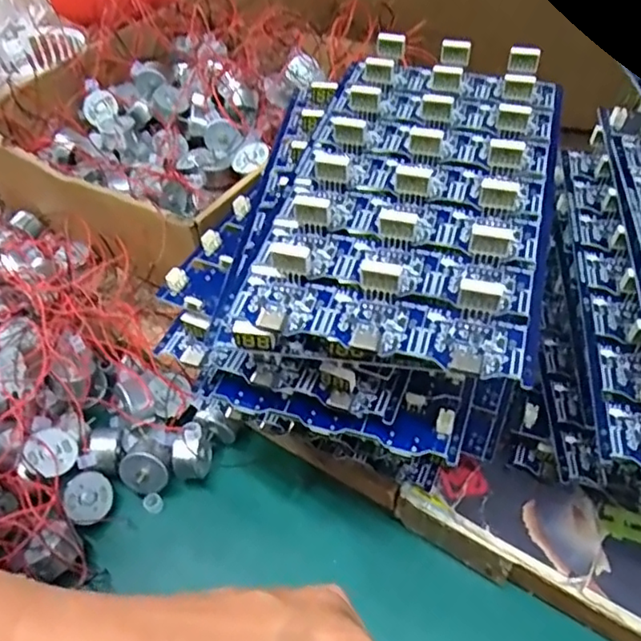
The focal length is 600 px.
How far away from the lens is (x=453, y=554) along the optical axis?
0.26m

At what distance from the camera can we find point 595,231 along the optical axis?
25.0cm

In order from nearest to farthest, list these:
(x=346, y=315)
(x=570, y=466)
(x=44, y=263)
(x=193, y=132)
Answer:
1. (x=346, y=315)
2. (x=570, y=466)
3. (x=44, y=263)
4. (x=193, y=132)

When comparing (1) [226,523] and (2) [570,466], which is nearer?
(2) [570,466]

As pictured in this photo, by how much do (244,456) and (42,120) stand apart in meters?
0.29

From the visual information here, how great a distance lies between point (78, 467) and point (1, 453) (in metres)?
0.04

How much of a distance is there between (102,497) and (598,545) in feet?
0.73

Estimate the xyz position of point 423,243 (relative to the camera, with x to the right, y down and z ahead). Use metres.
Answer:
(0.036, -0.027, 0.207)

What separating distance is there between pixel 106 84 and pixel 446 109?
28.9 centimetres

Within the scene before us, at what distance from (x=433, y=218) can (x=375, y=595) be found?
0.537 feet

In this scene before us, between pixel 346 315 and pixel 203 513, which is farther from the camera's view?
pixel 203 513

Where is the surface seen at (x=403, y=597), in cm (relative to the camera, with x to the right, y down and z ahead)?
(3.6, 11.9, 25.6)

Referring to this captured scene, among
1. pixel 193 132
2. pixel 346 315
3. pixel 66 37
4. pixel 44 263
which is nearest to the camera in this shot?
pixel 346 315

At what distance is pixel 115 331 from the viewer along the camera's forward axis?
311mm

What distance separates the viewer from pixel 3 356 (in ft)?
1.00

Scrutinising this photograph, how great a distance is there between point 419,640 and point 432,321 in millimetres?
144

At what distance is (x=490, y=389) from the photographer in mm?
270

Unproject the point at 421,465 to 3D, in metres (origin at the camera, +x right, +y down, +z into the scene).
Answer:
(0.045, 0.065, 0.265)

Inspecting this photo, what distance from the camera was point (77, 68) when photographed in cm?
41.5

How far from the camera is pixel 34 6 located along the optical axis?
1.994 ft

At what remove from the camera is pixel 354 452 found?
270 mm

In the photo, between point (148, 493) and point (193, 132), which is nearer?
point (148, 493)

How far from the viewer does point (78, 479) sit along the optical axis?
0.919 ft
